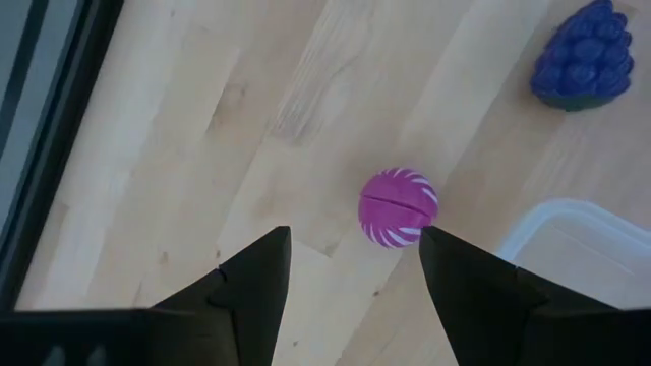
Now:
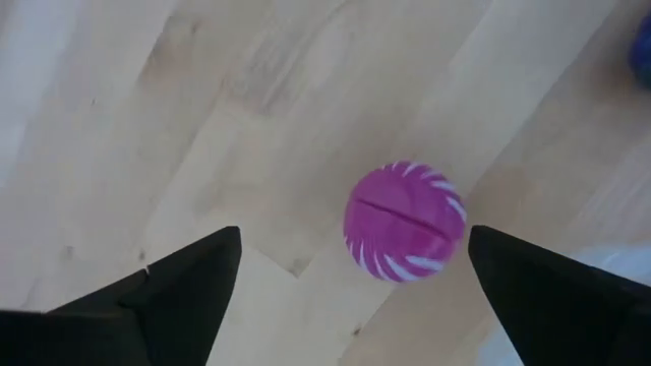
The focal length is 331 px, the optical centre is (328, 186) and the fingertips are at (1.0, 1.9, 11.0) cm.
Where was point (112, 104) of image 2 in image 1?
[190, 149]
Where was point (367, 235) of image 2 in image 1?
[374, 219]
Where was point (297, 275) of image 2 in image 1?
[330, 255]
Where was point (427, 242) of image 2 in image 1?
[413, 218]
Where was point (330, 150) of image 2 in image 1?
[343, 165]
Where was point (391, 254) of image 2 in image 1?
[391, 229]
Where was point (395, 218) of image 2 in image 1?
[390, 204]
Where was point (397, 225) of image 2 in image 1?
[392, 209]
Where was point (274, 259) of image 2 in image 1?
[312, 247]
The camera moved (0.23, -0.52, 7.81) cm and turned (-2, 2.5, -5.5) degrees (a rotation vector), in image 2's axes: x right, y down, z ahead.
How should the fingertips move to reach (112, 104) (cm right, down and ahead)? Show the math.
Match in image 1: (190, 149)
Lens distortion: small
Corrected for the turn = (190, 149) rotated by (2, -2.5, 5.5) degrees = (177, 122)
Parallax in x = 177 − 112 = 65 px
Pixels from centre = 177 − 328 = -151 px
Depth = (focal length × move right − pixels from centre × move ahead) / parallax = (331 × 0.23 − (-151) × 7.81) / 65 = (76.13 − (-1179.31)) / 65 = 1255.44 / 65 = 19.3 cm
Right of the camera ≈ -12.7 cm
Down from the camera ≈ -4.9 cm
From the fingertips = (right, down, depth) − fingertips = (-12.7, -4.9, 19.3) − (1.0, 1.9, 11.0) = (-13.7, -6.8, 8.3) cm
Is that point where the fingertips would close? no
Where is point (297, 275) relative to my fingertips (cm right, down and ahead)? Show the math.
Match in image 1: (330, 255)
Lens distortion: small
Corrected for the turn = (330, 255) rotated by (2, -2.5, 5.5) degrees = (310, 242)
Parallax in y = 242 − 275 = -33 px
Pixels from centre = 242 − 186 = 56 px
Depth = (focal length × move down − pixels from centre × move ahead) / parallax = (331 × (-0.52) − 56 × 7.81) / (-33) = (-172.12 − 437.36) / (-33) = -609.48 / (-33) = 18.5 cm
Right of the camera = (x − centre x) × depth / focal length = (297 − 328) × 18.5 / 331 = -1.7 cm
Down from the camera = (y − centre y) × depth / focal length = (275 − 186) × 18.5 / 331 = 5.0 cm
From the fingertips = (right, down, depth) − fingertips = (-1.7, 5.0, 18.5) − (1.0, 1.9, 11.0) = (-2.7, 3.1, 7.5) cm
Is that point where the fingertips would close? no
